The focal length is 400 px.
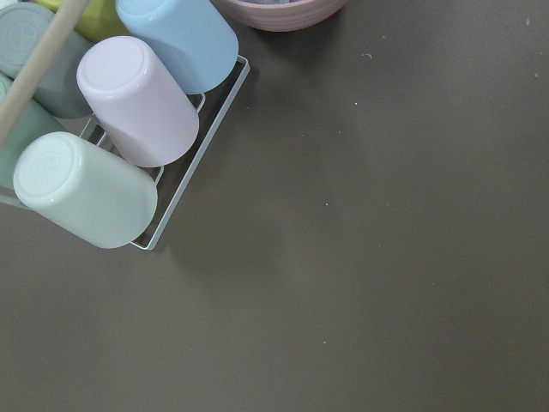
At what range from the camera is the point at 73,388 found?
1.316 ft

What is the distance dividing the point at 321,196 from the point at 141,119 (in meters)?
0.19

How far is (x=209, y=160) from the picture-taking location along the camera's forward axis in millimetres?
423

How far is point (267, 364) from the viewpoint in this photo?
38.5 cm

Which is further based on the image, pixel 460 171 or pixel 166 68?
pixel 460 171

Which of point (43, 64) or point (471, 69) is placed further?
point (471, 69)

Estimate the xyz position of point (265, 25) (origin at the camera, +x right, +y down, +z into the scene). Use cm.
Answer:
(-0.9, -17.7, 38.5)

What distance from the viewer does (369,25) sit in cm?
42.8

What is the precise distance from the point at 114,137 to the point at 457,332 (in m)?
0.35

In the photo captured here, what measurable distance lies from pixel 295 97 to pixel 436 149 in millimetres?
153

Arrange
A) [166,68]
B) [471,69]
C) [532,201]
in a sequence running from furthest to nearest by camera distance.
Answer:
1. [471,69]
2. [532,201]
3. [166,68]

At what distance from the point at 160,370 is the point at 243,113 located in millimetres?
275

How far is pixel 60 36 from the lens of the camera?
278 millimetres

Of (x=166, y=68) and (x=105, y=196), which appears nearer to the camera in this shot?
(x=105, y=196)

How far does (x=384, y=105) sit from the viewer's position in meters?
0.41

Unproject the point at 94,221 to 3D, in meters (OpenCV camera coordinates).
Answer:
(-0.132, 0.010, 0.293)

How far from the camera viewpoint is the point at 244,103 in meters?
0.43

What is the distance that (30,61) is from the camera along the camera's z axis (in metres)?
0.27

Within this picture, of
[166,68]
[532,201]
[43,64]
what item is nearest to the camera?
[43,64]

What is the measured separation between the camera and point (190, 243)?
0.41 metres

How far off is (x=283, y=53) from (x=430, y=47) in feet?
0.51

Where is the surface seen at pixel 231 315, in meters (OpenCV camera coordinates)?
(-0.043, 0.106, 0.396)

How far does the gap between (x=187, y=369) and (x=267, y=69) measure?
32.0 cm
